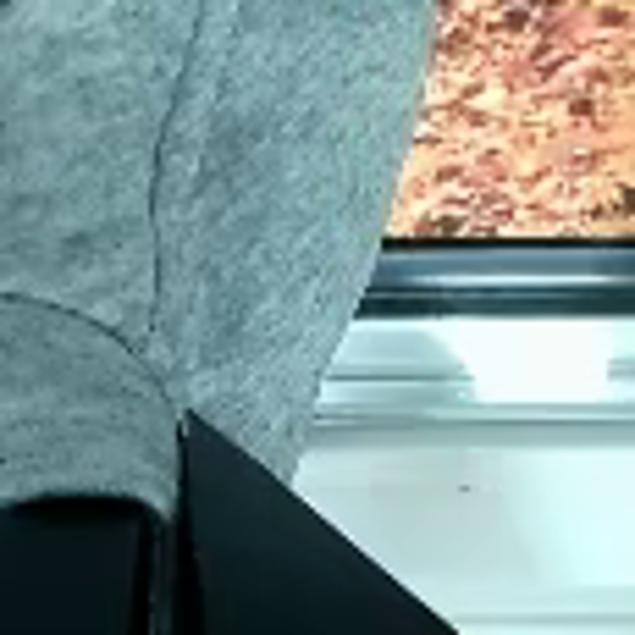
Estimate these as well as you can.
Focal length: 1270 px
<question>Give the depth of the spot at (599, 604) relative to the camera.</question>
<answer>It's roughly 0.459 meters from the lens.</answer>
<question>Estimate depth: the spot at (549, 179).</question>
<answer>It's about 0.403 meters away.</answer>
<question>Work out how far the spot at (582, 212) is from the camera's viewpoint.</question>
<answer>Its depth is about 0.409 meters.</answer>
